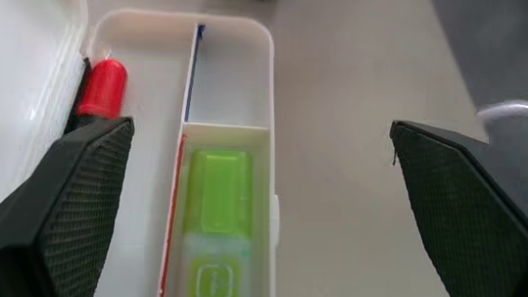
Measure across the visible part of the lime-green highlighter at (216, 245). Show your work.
Real span ≈ 2.6 cm
Edges: (182, 243), (250, 247)
Span in the image = sqrt((250 - 182)^2 + (247 - 243)^2) = 68 px
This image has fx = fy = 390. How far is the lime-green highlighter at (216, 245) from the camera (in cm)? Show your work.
Depth = focal length * real span / span in the image = 390 * 2.6 / 68 = 14.9 cm
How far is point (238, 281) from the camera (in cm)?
14.0
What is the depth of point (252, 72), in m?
0.193
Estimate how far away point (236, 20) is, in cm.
20.9
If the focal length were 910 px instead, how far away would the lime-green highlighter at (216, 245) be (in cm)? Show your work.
Depth = focal length * real span / span in the image = 910 * 2.6 / 68 = 34.8 cm
